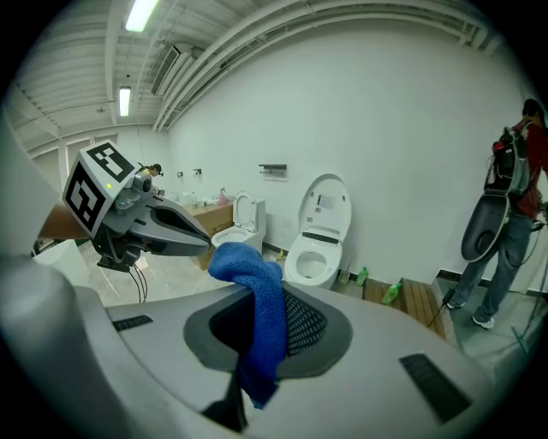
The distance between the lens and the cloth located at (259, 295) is 8.4 cm.
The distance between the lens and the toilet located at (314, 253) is 100.9 cm.
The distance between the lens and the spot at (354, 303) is 6.0 cm.
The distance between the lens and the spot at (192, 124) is 214.1 cm.
